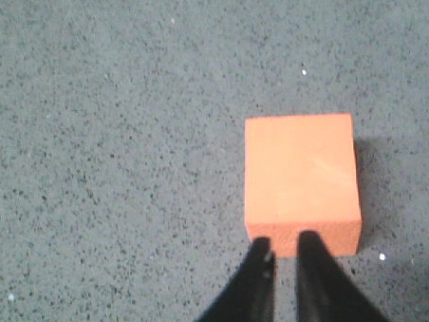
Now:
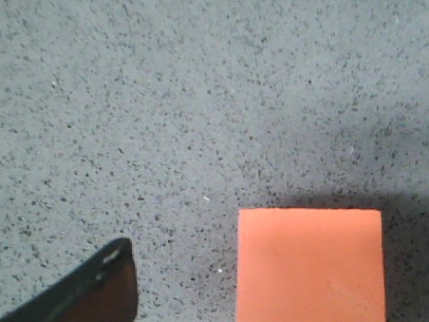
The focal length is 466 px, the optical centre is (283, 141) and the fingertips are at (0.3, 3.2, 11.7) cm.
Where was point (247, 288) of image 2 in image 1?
[253, 170]
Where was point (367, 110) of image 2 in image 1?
[348, 81]
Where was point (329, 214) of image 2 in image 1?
[312, 119]
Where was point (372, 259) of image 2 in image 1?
[345, 145]
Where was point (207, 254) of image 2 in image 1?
[224, 188]
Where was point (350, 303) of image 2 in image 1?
[329, 174]
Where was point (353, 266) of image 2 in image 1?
[331, 150]
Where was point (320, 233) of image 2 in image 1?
[305, 131]
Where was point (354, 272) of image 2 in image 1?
[332, 154]
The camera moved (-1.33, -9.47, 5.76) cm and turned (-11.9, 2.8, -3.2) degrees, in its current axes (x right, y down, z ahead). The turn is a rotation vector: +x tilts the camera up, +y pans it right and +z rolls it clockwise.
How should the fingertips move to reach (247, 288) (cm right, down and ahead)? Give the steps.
In image 1: (253, 170)
Lens distortion: small
Corrected for the turn = (253, 170) rotated by (11.9, -2.8, 3.2) degrees = (231, 70)
Shift in y = 70 − 288 = -218 px
Pixels from centre = 70 − 141 = -71 px
Depth = (focal length × move down − pixels from centre × move ahead) ÷ shift = (466 × (-9.47) − (-71) × 5.76) ÷ (-218) = (-4413.02 − (-408.96)) ÷ (-218) = -4004.06 ÷ (-218) = 18.4 cm
Right of the camera = (x − centre x) × depth ÷ focal length = (247 − 283) × 18.4 ÷ 466 = -1.4 cm
Down from the camera = (y − centre y) × depth ÷ focal length = (288 − 141) × 18.4 ÷ 466 = 5.8 cm
From the fingertips = (right, down, depth) − fingertips = (-1.4, 5.8, 18.4) − (0.3, 3.2, 11.7) = (-1.7, 2.6, 6.7) cm
Between the fingers? no
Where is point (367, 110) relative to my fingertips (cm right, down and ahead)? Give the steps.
In image 1: (348, 81)
Lens distortion: small
Corrected for the turn = (348, 81) rotated by (11.9, -2.8, 3.2) degrees = (334, -18)
Shift in y = -18 − 110 = -128 px
Pixels from centre = -18 − 141 = -159 px
Depth = (focal length × move down − pixels from centre × move ahead) ÷ shift = (466 × (-9.47) − (-159) × 5.76) ÷ (-128) = (-4413.02 − (-915.84)) ÷ (-128) = -3497.18 ÷ (-128) = 27.3 cm
Right of the camera = (x − centre x) × depth ÷ focal length = (367 − 283) × 27.3 ÷ 466 = 4.9 cm
Down from the camera = (y − centre y) × depth ÷ focal length = (110 − 141) × 27.3 ÷ 466 = -1.8 cm
From the fingertips = (right, down, depth) − fingertips = (4.9, -1.8, 27.3) − (0.3, 3.2, 11.7) = (4.6, -5.0, 15.6) cm
Between the fingers? no
